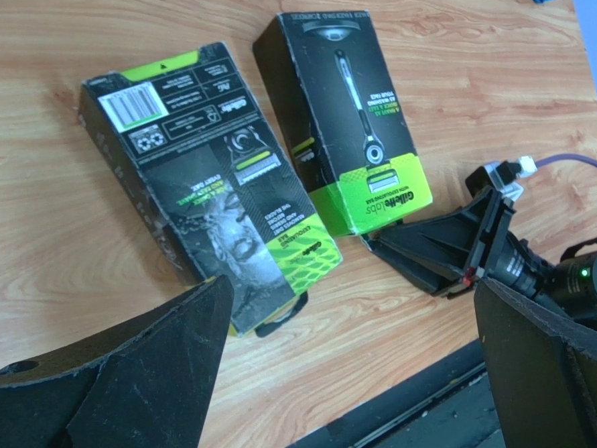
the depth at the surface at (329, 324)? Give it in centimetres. It's about 37.9 centimetres away.
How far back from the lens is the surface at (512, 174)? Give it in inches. Close to 17.0 inches.
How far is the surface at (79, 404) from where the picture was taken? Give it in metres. 0.072 metres, roughly.
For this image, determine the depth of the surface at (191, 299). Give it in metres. Maybe 0.123 metres.
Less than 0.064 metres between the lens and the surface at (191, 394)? No
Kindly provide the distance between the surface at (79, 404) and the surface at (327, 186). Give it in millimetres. 289 millimetres
